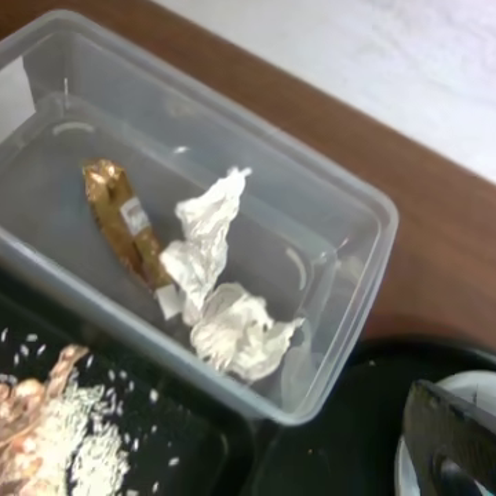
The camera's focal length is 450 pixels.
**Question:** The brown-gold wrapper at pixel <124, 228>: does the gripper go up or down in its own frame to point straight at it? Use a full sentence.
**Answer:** In the end effector's frame, the vertical direction toward the brown-gold wrapper at pixel <124, 228> is down.

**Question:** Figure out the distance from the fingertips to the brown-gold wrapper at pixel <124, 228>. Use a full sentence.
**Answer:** The separation between the fingertips and the brown-gold wrapper at pixel <124, 228> measures 287 millimetres.

